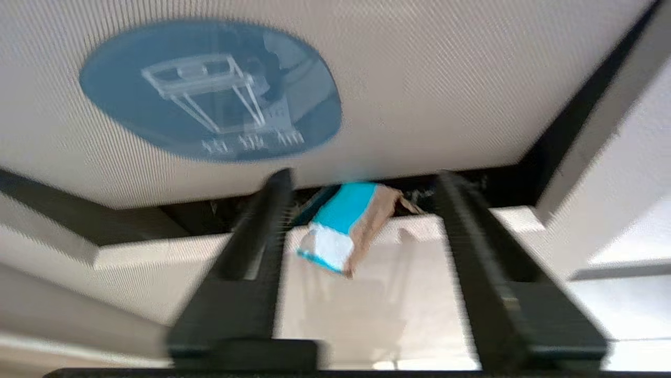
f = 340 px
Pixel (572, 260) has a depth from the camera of 23.9 centimetres.
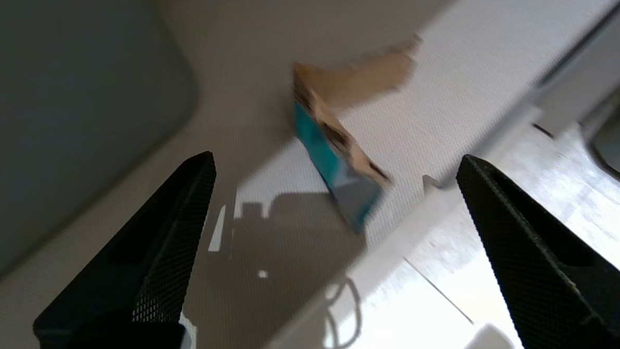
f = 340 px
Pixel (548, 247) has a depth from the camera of 7.8 centimetres.
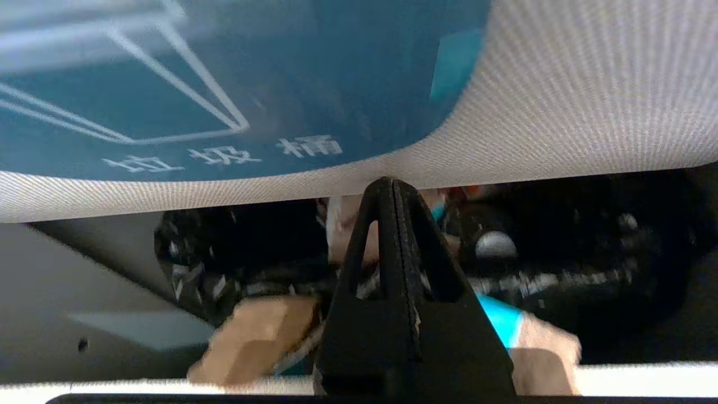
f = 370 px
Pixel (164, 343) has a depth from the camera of 37.2 centimetres.
